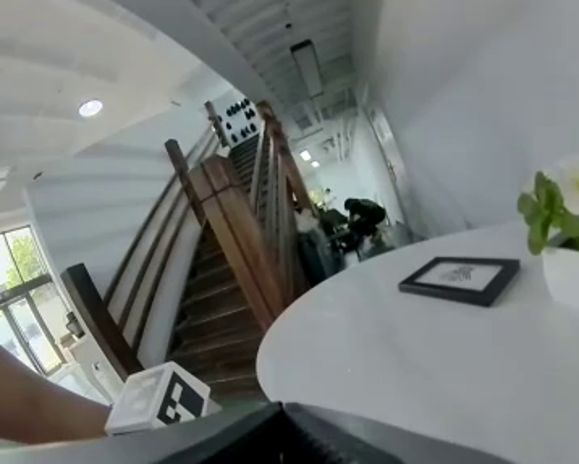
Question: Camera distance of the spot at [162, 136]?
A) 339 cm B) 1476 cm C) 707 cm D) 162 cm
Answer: A) 339 cm

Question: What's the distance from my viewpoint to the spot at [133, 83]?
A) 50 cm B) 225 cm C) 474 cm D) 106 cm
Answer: C) 474 cm

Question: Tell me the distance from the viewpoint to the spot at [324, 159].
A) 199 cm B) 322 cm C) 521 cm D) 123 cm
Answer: C) 521 cm

